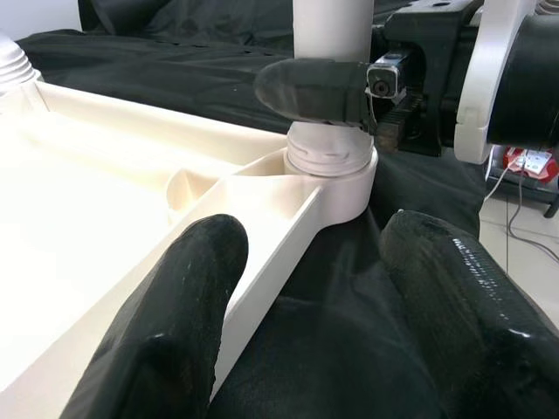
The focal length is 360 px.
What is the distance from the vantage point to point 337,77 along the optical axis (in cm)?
14.0

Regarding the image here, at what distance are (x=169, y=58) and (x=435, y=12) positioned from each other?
463 millimetres

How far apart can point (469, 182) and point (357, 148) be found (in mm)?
124

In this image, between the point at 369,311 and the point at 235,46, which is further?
the point at 235,46

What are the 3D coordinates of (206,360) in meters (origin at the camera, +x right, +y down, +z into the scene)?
(-0.014, 0.027, 0.064)

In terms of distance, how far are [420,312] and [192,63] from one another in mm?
494

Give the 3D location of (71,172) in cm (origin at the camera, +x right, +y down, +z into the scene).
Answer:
(-16.0, -2.9, 26.8)

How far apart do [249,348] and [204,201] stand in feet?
0.27

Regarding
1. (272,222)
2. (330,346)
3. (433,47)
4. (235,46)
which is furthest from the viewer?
(235,46)

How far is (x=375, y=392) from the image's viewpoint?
0.480 feet

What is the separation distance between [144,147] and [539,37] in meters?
0.25

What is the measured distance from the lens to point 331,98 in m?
0.14

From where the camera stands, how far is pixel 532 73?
0.11 m

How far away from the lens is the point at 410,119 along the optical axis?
135mm

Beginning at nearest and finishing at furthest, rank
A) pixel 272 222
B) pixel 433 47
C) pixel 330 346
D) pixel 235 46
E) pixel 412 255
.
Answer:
pixel 412 255 → pixel 433 47 → pixel 330 346 → pixel 272 222 → pixel 235 46

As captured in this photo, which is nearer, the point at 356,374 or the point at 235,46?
the point at 356,374

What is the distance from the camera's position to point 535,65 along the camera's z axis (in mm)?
111

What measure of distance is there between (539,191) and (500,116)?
1.10 metres

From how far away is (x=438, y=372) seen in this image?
0.227 ft

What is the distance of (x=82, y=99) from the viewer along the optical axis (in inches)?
11.65

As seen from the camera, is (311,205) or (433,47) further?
(311,205)

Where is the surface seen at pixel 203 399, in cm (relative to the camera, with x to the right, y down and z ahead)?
(-1.5, 3.6, 6.7)

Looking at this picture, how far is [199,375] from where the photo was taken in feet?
0.20
